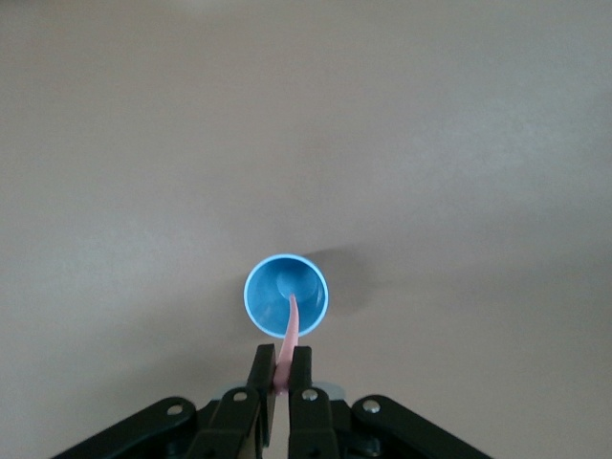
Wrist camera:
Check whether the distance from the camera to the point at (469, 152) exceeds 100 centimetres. No
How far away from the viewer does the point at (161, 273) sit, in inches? 18.2 inches
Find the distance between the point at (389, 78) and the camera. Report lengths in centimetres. 43.8 centimetres
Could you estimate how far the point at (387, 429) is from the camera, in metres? 0.098 metres
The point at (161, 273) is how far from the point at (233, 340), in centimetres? 12.5 centimetres
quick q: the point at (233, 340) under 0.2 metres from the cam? No
